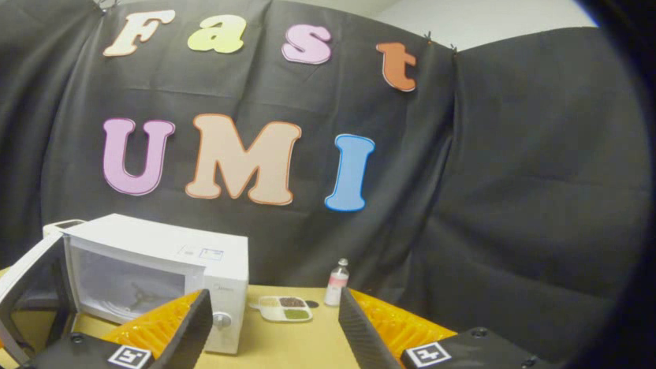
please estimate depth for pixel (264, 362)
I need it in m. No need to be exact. about 0.43 metres
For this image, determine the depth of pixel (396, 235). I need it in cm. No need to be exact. about 103 centimetres
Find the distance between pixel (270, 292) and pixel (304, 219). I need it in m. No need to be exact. about 0.32 metres
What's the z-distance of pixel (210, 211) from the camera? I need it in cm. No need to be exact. about 78 centimetres
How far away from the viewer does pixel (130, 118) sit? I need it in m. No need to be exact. about 0.67 metres
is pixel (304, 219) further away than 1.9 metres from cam nope
